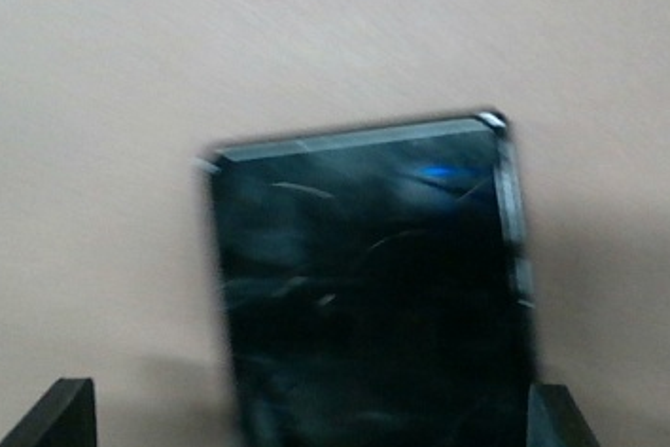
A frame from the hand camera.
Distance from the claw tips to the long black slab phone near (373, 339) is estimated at 0.7 inches.
